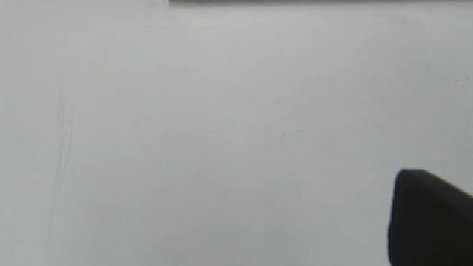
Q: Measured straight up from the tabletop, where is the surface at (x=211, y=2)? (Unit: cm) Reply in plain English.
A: The surface at (x=211, y=2) is 0.0 cm above the tabletop.
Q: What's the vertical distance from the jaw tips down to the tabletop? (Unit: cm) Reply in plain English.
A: The tool tip's height over the tabletop is 24.8 cm.
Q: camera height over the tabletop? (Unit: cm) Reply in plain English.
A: The camera is 36.0 cm above the tabletop.
